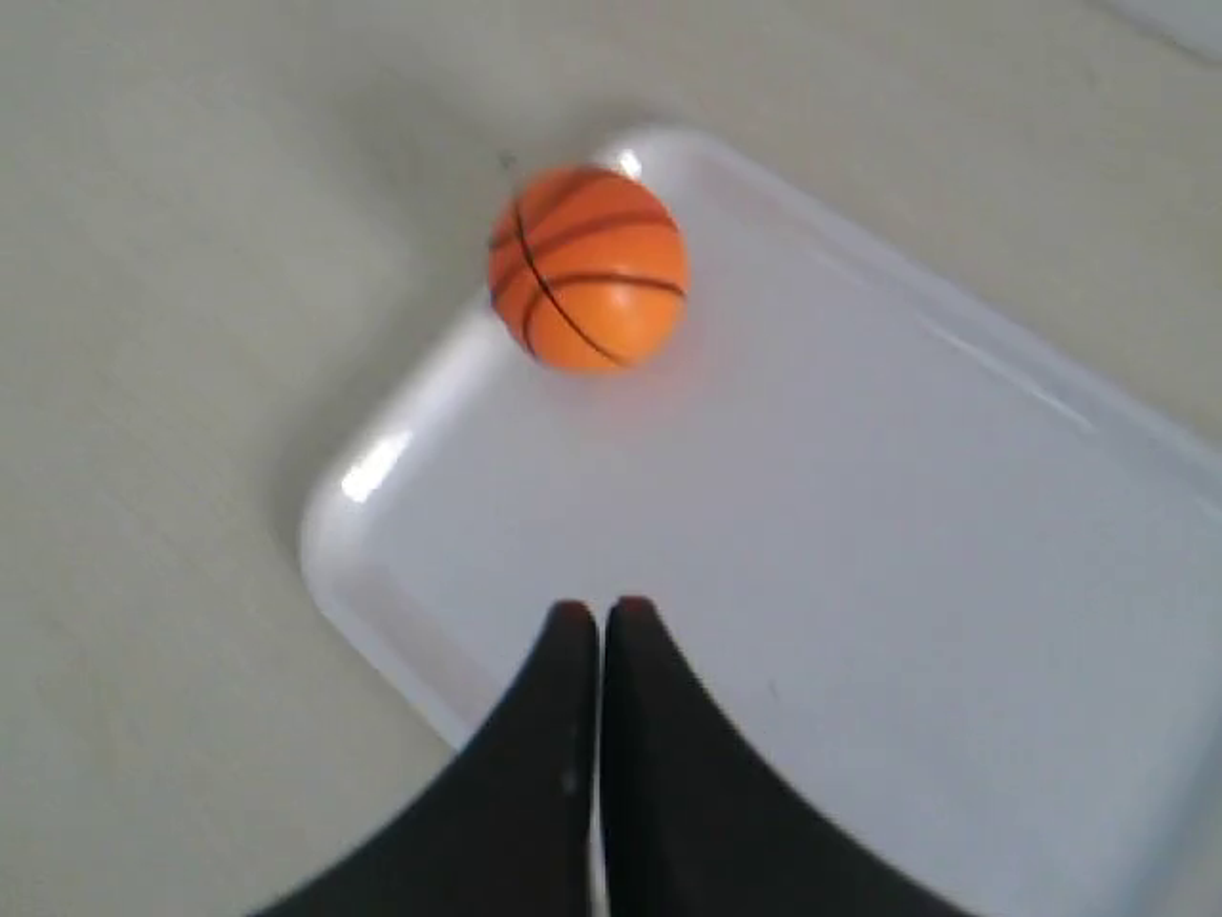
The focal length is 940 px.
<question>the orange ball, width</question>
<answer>Around 2.2 inches.</answer>
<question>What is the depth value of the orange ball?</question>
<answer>Around 9.9 inches.</answer>
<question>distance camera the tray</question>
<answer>Around 11.0 inches.</answer>
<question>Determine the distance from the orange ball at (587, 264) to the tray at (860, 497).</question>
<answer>Around 4.2 inches.</answer>
